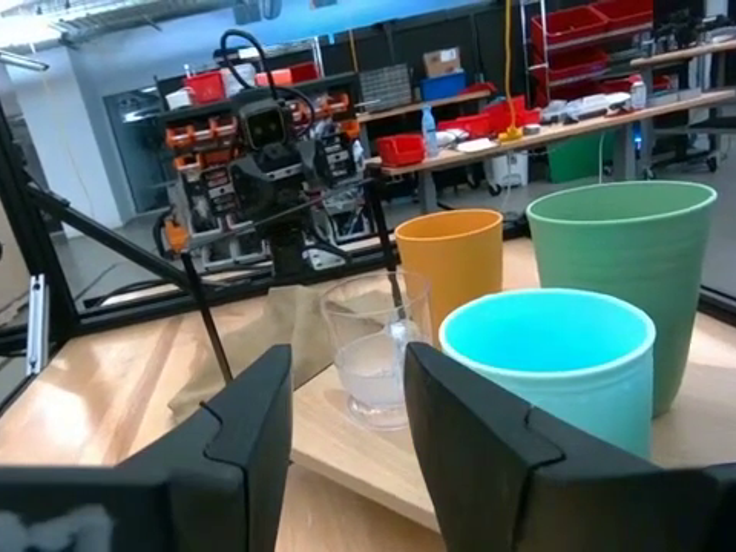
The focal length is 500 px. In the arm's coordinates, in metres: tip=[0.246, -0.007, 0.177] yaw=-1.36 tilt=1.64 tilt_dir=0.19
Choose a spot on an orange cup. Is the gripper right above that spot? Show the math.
Orange cup: at (448, 243)
Going straight down, the gripper lands: below the image
Offset right in the image ≈ 0.080 m
Offset up in the image ≈ 0.218 m
Image right, in the arm's axes = (cos(yaw), sin(yaw)) = (cos(-1.36), sin(-1.36)) = (0.209, -0.978)
Image up, in the arm's axes = (-sin(yaw), cos(yaw)) = (0.978, 0.209)
Move = offset right · image right + offset up · image up = 0.080 · (0.209, -0.978) + 0.218 · (0.978, 0.209) = (0.230, -0.033) m
Target = tip + move = (0.246, -0.007) + (0.230, -0.033) = (0.476, -0.040) m
Length of the move = √(0.230² + (-0.033)²) = 0.232 m
Lined up (within 0.02 m)? 0.232 ≥ 0.02, so no
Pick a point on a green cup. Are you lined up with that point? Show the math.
Green cup: at (620, 232)
Going straight down, the gripper lands: below the image
Offset right in the image ≈ 0.134 m
Offset up in the image ≈ 0.123 m
Image right, in the arm's axes = (cos(yaw), sin(yaw)) = (cos(-1.36), sin(-1.36)) = (0.209, -0.978)
Image up, in the arm's axes = (-sin(yaw), cos(yaw)) = (0.978, 0.209)
Move = offset right · image right + offset up · image up = 0.134 · (0.209, -0.978) + 0.123 · (0.978, 0.209) = (0.148, -0.105) m
Target = tip + move = (0.246, -0.007) + (0.148, -0.105) = (0.394, -0.112) m
Length of the move = √(0.148² + (-0.105)²) = 0.181 m
Lined up (within 0.02 m)? 0.181 ≥ 0.02, so no
